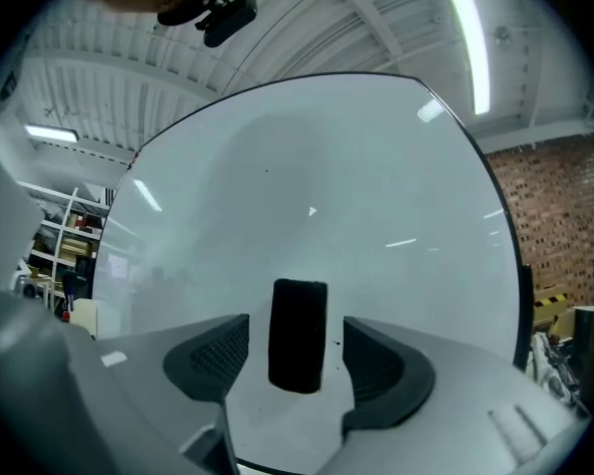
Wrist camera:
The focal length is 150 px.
3D dist the point at (224,170) to the point at (257,364)	316 mm
depth reading for the point at (224,170)	257 mm
viewer distance to the point at (188,265)	208 mm
foreground pick, the point at (366,267) vs the point at (177,268)	the point at (366,267)
lens-to-point at (405,253) distance	162 mm
depth at the point at (251,308)	173 mm
measured depth of the point at (257,364)	150 mm
